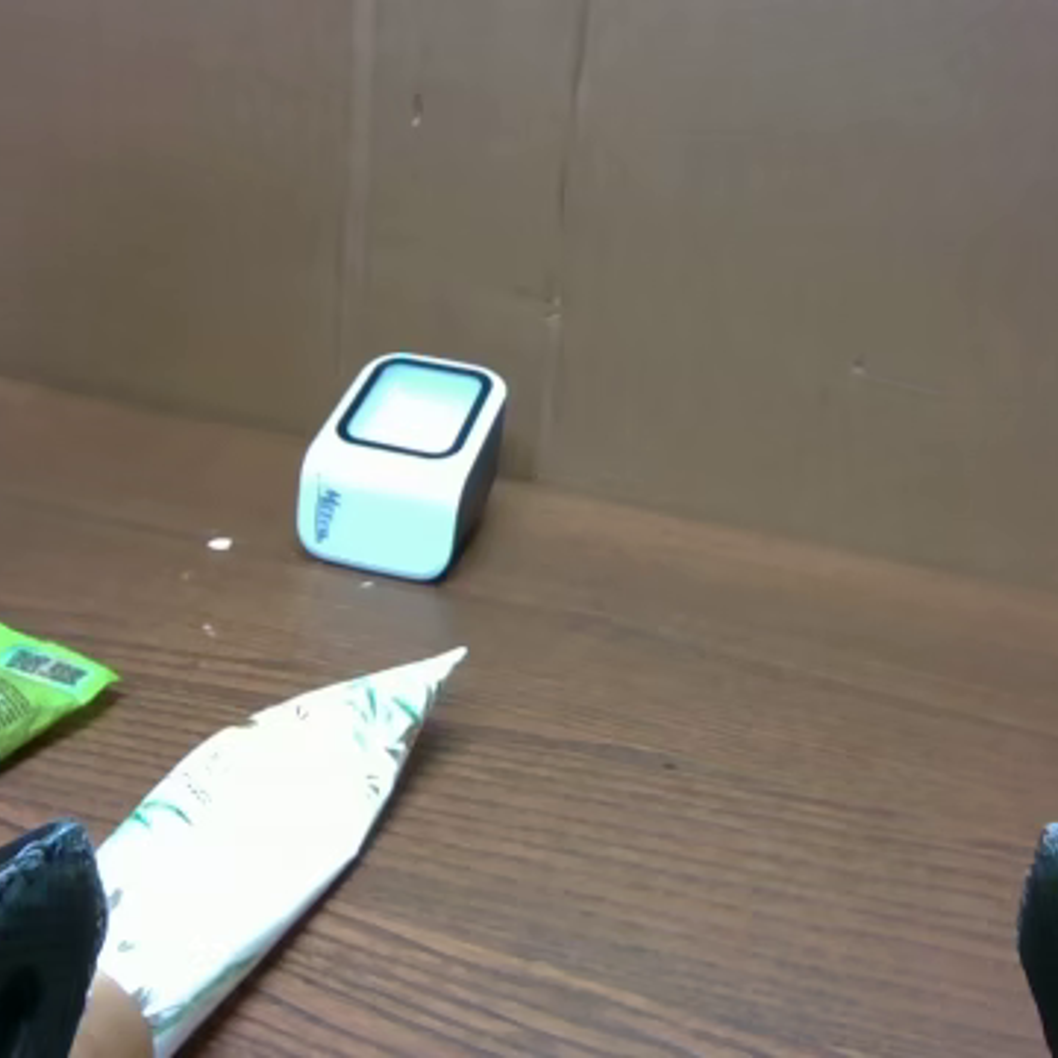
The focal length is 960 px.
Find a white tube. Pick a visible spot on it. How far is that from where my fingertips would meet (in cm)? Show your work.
Where the fingertips would meet: pixel (553, 875), depth ≈ 9.5 cm
White tube: pixel (242, 836), depth ≈ 29.5 cm
Forward = object depth − fingertip depth = 29.5 − 9.5 = 20.0 cm
Right of the fingertips ≈ -9.7 cm
Down from the fingertips ≈ 6.2 cm
Straight-line distance = √(forward² + right² + down²) = √(20.0² + (-9.7)² + 6.2²) = 23.1 cm
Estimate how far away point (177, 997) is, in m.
0.25
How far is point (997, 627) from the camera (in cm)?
55.2
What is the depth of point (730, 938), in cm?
32.5
